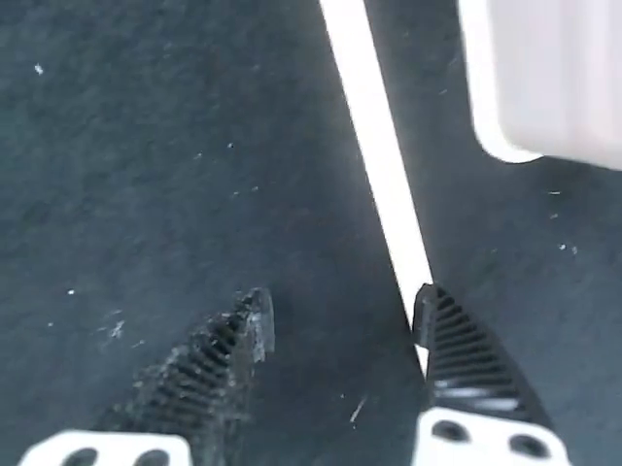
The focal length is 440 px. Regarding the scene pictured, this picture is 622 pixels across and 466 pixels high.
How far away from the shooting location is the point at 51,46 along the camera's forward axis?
4.17 inches

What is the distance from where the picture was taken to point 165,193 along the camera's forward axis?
125 mm

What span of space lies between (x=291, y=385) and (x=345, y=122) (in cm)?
9.3

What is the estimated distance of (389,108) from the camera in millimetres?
134

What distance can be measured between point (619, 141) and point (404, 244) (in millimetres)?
69

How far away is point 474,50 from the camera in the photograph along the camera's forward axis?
0.435 feet

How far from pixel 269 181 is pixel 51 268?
0.214 feet

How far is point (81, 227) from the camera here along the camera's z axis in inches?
4.78

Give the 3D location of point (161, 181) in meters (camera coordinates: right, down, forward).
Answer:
(-0.040, -0.013, 0.123)

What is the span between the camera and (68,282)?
125 millimetres

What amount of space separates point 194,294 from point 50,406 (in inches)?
2.20

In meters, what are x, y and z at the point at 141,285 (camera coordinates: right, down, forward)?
(-0.049, 0.017, 0.131)

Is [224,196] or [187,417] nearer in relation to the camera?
[187,417]

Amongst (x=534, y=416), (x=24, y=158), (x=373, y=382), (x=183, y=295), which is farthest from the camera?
(x=373, y=382)

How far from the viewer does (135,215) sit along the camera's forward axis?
4.89 inches

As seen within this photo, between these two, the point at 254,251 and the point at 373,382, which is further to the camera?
the point at 373,382

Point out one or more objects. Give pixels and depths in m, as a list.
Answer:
- loose chopstick (374, 155): 0.138 m

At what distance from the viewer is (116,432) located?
0.075 metres
